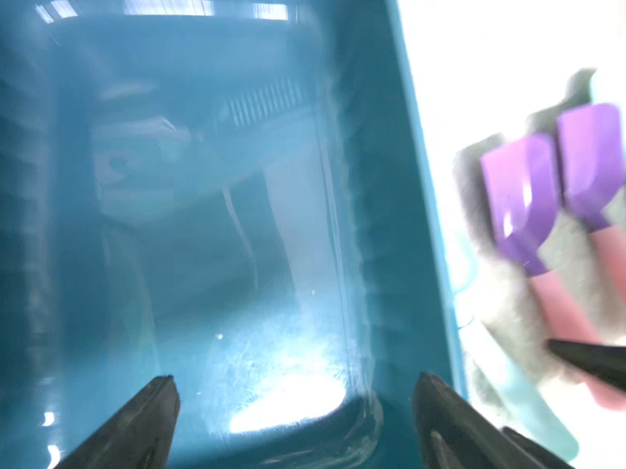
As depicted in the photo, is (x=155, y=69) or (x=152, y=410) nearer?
(x=152, y=410)

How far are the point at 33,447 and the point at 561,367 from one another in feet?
1.225

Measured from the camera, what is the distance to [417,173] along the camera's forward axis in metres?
0.142

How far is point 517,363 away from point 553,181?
0.463 ft

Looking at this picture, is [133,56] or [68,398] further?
[133,56]

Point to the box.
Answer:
(381, 163)

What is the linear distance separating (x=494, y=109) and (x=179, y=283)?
0.949 feet

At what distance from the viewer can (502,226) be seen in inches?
8.73

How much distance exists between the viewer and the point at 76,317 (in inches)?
6.08

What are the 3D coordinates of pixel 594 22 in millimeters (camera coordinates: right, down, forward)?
(273, -194, 279)

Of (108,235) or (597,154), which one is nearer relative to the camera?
(108,235)

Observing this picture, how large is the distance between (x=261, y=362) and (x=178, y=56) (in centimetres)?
21.4

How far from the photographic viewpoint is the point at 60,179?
0.161 m

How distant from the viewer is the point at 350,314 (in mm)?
189

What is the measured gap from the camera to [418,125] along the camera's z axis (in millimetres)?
142

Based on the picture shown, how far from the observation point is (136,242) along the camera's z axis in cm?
16.6

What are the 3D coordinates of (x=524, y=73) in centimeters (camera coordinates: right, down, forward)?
(19.0, -13.7, 25.4)

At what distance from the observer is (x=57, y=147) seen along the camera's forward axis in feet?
0.534
